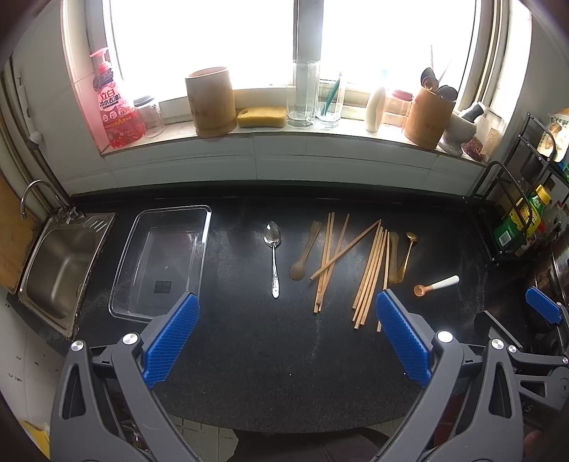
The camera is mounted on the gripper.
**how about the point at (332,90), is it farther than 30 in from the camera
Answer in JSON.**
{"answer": false}

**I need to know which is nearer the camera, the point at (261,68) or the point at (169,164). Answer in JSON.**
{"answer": "point at (261,68)"}

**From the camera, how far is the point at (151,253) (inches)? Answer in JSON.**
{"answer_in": 17.2}

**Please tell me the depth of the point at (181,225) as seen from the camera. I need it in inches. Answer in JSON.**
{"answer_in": 18.9}

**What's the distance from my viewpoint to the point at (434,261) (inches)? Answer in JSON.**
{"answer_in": 16.9}

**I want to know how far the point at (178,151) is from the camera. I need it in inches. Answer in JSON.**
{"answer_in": 17.6}

